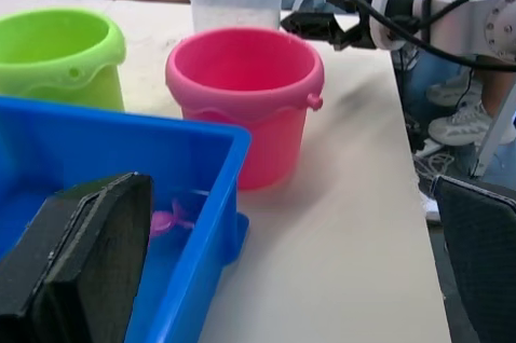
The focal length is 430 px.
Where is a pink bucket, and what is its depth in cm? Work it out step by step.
Pixel: (255, 80)
Endpoints: (208, 31), (299, 146)
Size in pixels = sqrt((299 - 208)**2 + (146 - 31)**2) = 147 px
Real size ~ 12.6 cm
Distance from the camera = focal length * real size / size in pixels = 430 * 12.6 / 147 = 36.9 cm
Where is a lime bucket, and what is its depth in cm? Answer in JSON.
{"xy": [78, 70], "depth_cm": 30.9}
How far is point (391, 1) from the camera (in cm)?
37.6
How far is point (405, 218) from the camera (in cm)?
34.0
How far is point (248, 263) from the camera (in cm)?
30.3
